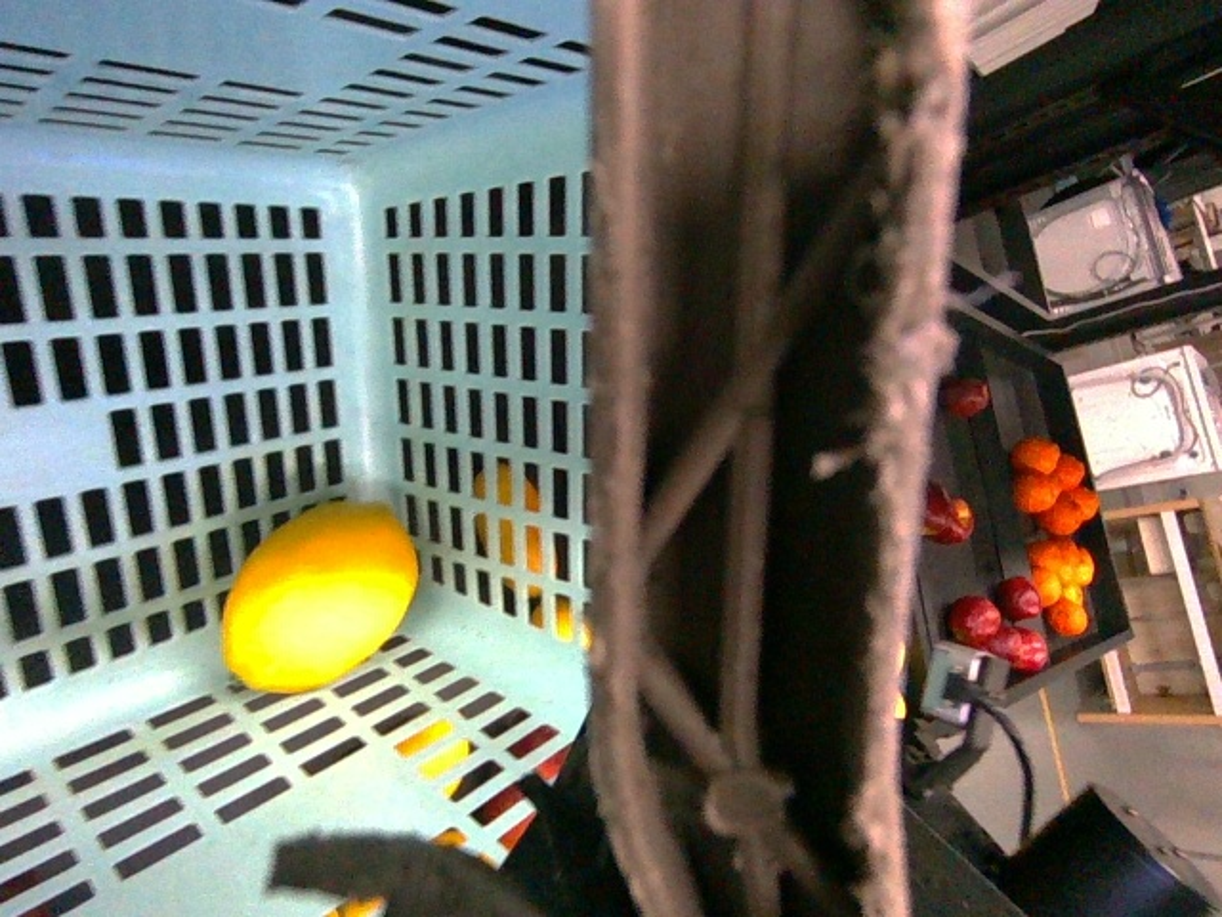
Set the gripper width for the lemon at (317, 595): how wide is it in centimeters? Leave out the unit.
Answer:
8.5
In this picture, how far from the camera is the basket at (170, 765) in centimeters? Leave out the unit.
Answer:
26.8
